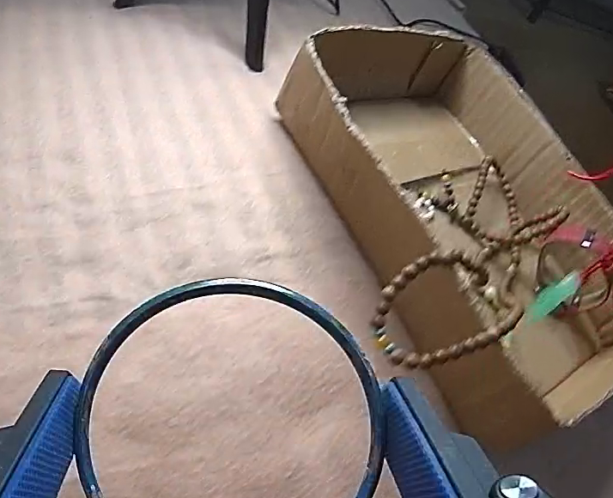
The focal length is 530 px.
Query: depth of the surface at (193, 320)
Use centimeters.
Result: around 24.3 centimeters
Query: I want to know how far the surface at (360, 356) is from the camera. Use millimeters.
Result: around 120 millimeters
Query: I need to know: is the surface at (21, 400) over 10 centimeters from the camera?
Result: yes
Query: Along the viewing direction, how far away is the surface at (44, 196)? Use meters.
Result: around 0.249 meters
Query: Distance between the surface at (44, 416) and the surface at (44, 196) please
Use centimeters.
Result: around 19.1 centimeters
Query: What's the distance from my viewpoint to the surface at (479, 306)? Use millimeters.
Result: around 226 millimeters
